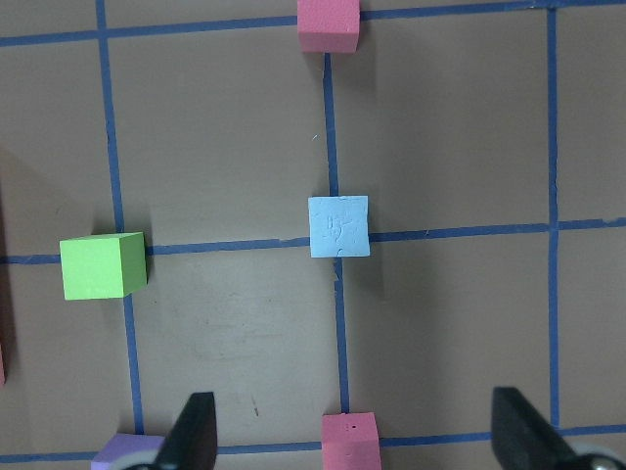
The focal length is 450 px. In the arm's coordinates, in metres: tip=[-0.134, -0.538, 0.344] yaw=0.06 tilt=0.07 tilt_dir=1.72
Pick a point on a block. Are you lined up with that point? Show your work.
Block: at (103, 266)
Spot straight below the gripper: (331, 275)
Offset right in the image ≈ -0.226 m
Offset up in the image ≈ 0.022 m
Image right, in the arm's axes = (cos(yaw), sin(yaw)) = (cos(0.06), sin(0.06)) = (0.998, 0.060)
Image up, in the arm's axes = (-sin(yaw), cos(yaw)) = (-0.060, 0.998)
Move = offset right × image right + offset up × image up = -0.226 × (0.998, 0.060) + 0.022 × (-0.060, 0.998) = (-0.227, 0.008) m
Goal = tip + move = (-0.134, -0.538) + (-0.227, 0.008) = (-0.361, -0.530) m
Length of the move = √((-0.227)² + 0.008²) = 0.227 m
Lined up (within 0.02 m)? 0.227 ≥ 0.02, so no
